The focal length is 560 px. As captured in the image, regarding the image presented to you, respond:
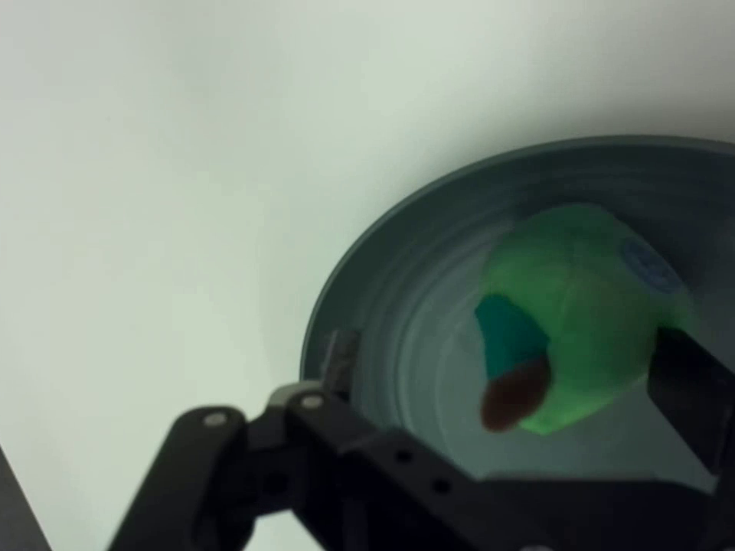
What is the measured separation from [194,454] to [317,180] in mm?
165

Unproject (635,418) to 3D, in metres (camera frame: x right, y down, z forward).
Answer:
(0.110, 0.059, 0.225)

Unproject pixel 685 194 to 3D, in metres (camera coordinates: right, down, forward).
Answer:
(0.098, -0.025, 0.169)

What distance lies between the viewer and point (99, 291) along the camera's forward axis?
0.342m

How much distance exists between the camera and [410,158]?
0.227 m

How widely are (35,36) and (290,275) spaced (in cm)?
16.7

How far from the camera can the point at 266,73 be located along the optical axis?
23.8 cm

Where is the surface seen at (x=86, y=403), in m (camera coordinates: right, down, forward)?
(-0.194, 0.089, 0.399)

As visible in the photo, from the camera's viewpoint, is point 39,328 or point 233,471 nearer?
point 233,471

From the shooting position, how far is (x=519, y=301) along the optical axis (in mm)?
161

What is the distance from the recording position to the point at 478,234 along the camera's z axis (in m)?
0.212

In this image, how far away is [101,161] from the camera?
0.971 ft

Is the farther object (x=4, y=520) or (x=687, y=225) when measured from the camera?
(x=4, y=520)

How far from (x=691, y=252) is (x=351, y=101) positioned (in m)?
0.138

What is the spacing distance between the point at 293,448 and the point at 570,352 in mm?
82

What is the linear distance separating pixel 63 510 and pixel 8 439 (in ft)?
0.246

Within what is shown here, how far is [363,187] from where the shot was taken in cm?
24.1

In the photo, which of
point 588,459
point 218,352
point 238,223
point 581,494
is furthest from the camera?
point 218,352

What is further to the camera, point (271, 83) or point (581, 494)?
point (271, 83)

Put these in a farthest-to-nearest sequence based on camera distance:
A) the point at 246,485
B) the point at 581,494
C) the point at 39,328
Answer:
the point at 39,328 > the point at 246,485 > the point at 581,494

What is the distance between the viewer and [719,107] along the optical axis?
177 millimetres

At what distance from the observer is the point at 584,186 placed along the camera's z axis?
0.595ft

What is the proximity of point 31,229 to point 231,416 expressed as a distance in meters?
0.293
